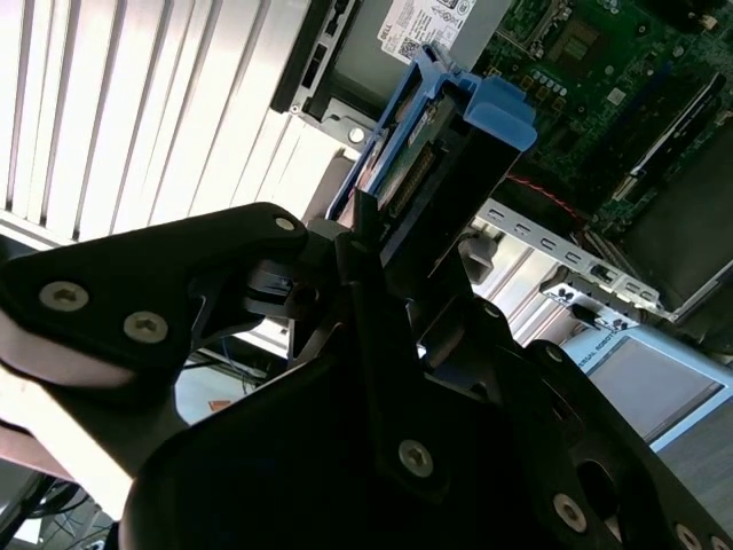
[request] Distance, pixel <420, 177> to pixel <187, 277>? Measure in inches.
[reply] Approximately 2.9 in.
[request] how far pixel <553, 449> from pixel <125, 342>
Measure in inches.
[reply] Approximately 2.9 in.
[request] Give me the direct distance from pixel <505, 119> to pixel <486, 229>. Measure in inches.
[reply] Approximately 15.7 in.
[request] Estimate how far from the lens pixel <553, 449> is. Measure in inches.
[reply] Approximately 3.1 in.
